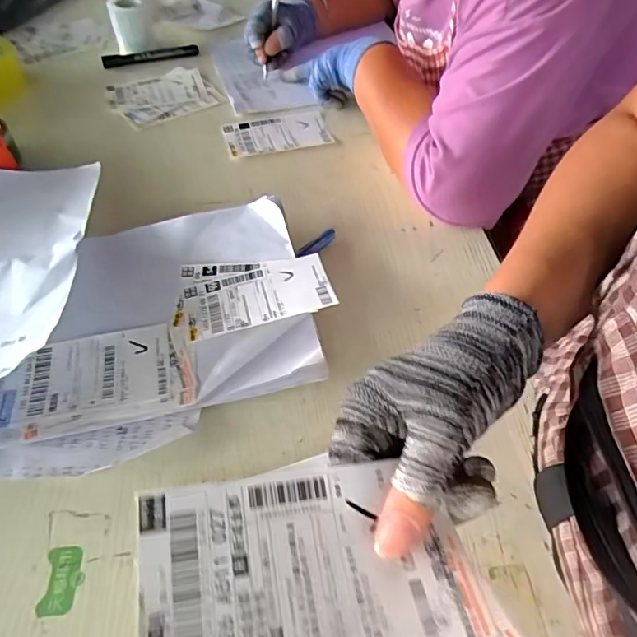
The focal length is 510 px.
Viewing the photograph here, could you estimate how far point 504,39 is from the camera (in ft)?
1.359

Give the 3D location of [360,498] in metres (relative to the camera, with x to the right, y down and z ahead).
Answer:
(0.018, 0.078, 0.221)

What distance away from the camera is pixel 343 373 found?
42.2 cm

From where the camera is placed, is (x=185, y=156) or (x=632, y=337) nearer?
(x=632, y=337)

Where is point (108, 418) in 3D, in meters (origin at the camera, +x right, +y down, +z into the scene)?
(-0.158, 0.075, 0.381)

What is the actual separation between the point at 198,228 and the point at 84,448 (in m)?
0.226

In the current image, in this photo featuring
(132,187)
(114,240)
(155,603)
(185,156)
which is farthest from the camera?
(185,156)

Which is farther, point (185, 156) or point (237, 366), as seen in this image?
point (185, 156)

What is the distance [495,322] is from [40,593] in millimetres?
318

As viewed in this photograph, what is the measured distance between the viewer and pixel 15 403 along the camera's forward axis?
387 mm

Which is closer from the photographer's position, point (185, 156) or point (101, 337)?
point (101, 337)

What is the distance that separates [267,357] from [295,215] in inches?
7.03

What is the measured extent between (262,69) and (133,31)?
0.194 metres

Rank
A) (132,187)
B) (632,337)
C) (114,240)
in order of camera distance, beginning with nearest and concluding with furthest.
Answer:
1. (632,337)
2. (114,240)
3. (132,187)

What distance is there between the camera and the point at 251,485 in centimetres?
21.2

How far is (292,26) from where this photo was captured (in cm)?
67.1

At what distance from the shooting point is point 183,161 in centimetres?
58.4

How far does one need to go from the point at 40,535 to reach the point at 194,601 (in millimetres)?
211

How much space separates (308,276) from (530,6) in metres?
0.279

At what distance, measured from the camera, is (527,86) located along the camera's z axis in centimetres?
42.7

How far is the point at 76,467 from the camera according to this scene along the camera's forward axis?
0.364m

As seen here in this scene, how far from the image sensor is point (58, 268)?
0.423m

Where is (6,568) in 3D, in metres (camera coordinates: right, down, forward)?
(-0.201, 0.160, 0.326)
